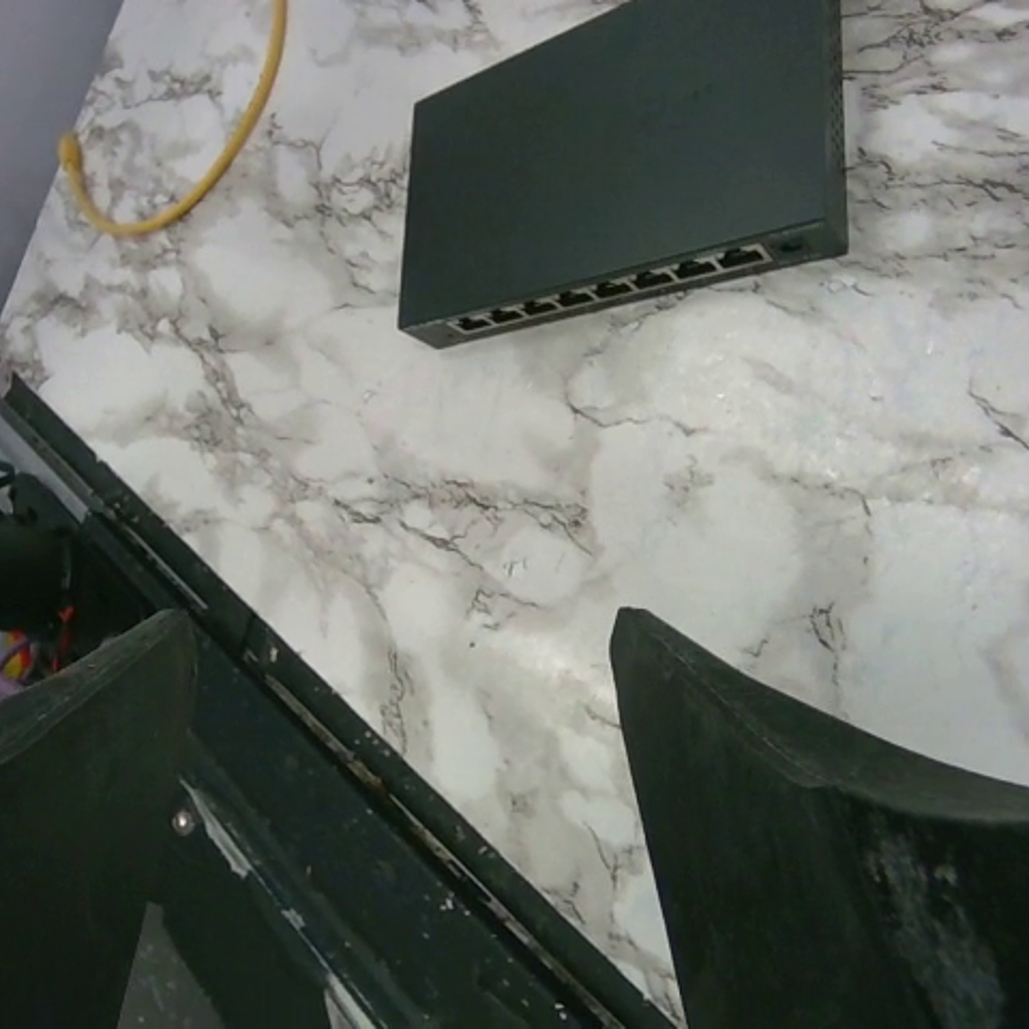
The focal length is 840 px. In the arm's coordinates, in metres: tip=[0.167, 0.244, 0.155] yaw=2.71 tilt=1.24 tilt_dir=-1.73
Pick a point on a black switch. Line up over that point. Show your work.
Black switch: at (624, 151)
Spot straight below the gripper: (707, 678)
Error right in the image ≈ 0.002 m
Error up in the image ≈ 0.170 m
Image right, in the arm's axes = (cos(yaw), sin(yaw)) = (cos(2.71), sin(2.71)) = (-0.908, 0.418)
Image up, in the arm's axes = (-sin(yaw), cos(yaw)) = (-0.418, -0.908)
Move = error right × image right + error up × image up = 0.002 × (-0.908, 0.418) + 0.170 × (-0.418, -0.908) = (-0.073, -0.154) m
Target = tip + move = (0.167, 0.244) + (-0.073, -0.154) = (0.094, 0.090) m
Length of the move = √((-0.073)² + (-0.154)²) = 0.170 m
Lined up already (within 0.02 m)? 0.170 ≥ 0.02, so no
